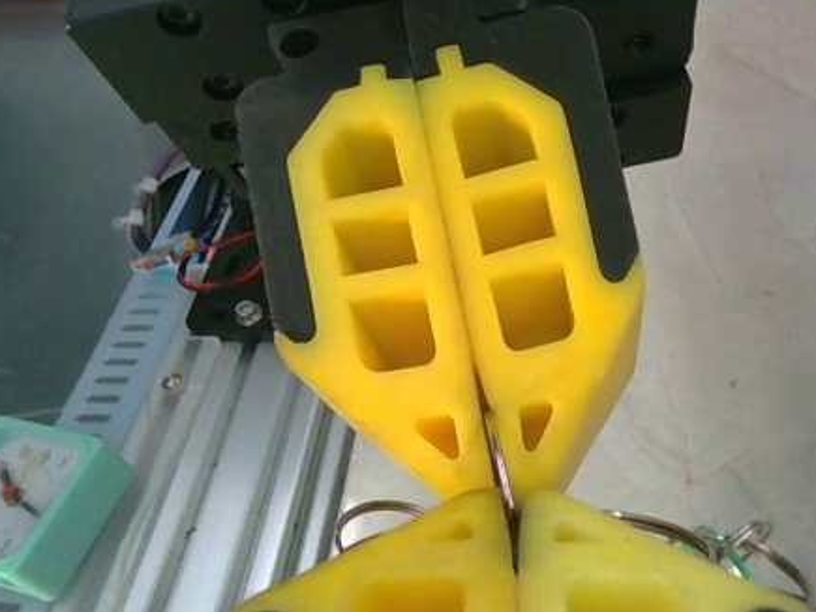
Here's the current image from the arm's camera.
Q: What is the remaining forward travel for the fingers to reach the rail at <196, 423>?
A: 21.1 cm
Q: What lateral offset separates the rail at <196, 423> from the gripper's fingertips?
A: 15.1 cm left
